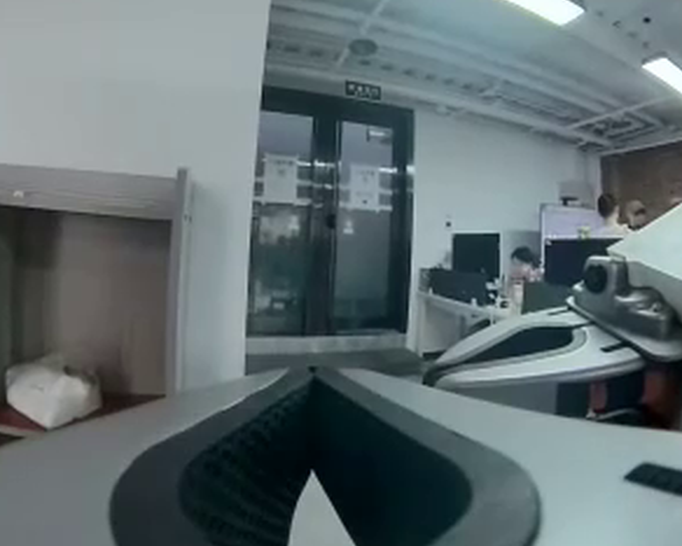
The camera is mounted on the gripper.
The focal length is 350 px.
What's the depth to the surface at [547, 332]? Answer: Along the camera's viewing axis, the surface at [547, 332] is 20.6 cm out.
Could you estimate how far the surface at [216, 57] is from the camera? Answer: The distance between the camera and the surface at [216, 57] comes out to 46.7 cm.
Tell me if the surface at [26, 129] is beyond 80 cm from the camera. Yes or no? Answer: No
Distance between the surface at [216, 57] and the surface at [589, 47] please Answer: In the real scene, the surface at [216, 57] and the surface at [589, 47] are separated by 321.0 cm, point to point.
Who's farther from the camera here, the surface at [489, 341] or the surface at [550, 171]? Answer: Of the surface at [489, 341] and the surface at [550, 171], the more remote from the camera is the surface at [550, 171].
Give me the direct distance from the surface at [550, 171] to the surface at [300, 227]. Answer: A string stretched from the surface at [550, 171] to the surface at [300, 227] would measure 323.0 cm.
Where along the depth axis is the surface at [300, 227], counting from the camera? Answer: From where the picture was taken, the surface at [300, 227] is about 330.9 cm away.
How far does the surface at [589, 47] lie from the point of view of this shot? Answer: The range from the camera to the surface at [589, 47] is 221.8 cm.
